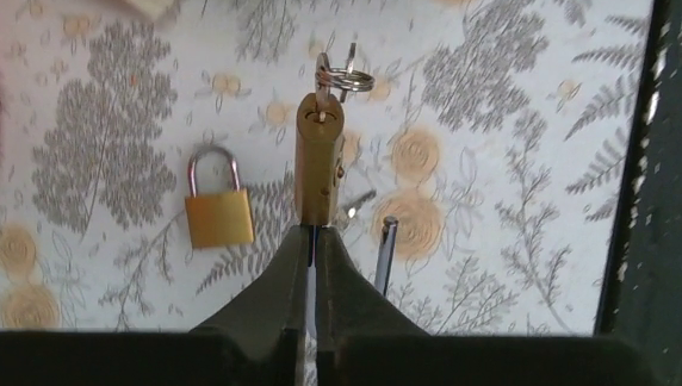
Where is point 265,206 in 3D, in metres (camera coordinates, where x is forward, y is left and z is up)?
(0.298, 0.044, -0.008)

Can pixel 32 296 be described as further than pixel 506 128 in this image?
Yes

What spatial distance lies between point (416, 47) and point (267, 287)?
21.9 cm

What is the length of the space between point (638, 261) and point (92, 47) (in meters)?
0.34

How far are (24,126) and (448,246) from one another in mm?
262

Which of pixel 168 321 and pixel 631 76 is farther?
pixel 168 321

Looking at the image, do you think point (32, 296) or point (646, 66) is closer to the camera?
point (646, 66)

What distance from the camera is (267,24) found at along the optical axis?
11.27 inches

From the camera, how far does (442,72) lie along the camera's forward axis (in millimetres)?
286

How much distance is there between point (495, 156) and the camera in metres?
0.29

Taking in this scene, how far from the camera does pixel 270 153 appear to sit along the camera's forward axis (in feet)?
0.97

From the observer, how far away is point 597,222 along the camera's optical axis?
29.2cm

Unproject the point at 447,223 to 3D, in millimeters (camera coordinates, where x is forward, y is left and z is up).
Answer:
(295, -60, -17)

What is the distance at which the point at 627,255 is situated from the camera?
0.960 ft

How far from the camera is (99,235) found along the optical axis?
0.30 m

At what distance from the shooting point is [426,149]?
0.955 ft

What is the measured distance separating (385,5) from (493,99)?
80 millimetres

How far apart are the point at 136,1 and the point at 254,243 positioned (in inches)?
5.72

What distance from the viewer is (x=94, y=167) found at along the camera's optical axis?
0.983 feet

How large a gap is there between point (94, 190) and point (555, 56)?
0.905ft

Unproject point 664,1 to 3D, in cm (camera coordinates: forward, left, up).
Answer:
(27.6, -17.4, 10.3)
